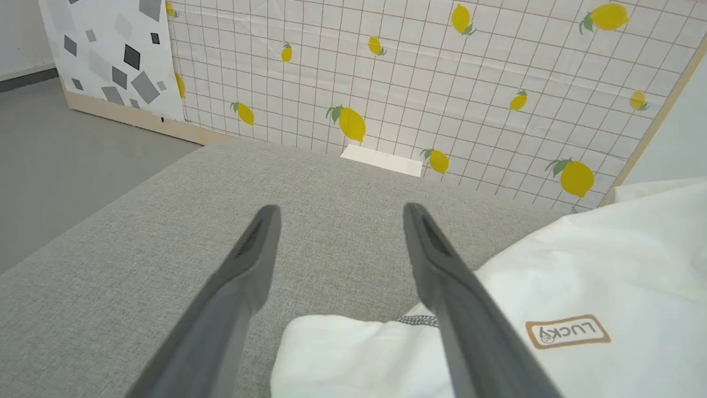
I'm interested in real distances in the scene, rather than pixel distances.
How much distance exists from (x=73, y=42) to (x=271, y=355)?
4.448ft

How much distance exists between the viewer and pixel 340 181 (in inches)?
14.83

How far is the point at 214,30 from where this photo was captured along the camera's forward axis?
85.9 centimetres

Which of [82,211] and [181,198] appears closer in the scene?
[181,198]

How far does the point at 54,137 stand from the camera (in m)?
1.03

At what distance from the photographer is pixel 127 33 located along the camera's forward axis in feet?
3.02

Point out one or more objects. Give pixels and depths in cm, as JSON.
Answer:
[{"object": "lemon-print grid panel", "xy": [436, 64], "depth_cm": 78.2}]

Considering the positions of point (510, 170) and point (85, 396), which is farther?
point (510, 170)

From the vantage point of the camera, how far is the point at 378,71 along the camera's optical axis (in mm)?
821

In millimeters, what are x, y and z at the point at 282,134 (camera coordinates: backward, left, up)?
(-989, 221, 201)

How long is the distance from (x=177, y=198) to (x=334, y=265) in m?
0.18

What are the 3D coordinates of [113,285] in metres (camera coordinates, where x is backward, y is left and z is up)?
(-0.224, 0.177, -0.064)

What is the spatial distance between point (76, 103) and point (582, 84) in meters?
1.65

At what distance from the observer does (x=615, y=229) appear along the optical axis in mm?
329

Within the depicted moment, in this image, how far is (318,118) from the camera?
3.055ft

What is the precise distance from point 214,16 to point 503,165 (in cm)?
87.3

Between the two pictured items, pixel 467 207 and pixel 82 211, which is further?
pixel 82 211

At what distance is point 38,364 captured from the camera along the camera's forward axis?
0.566 feet
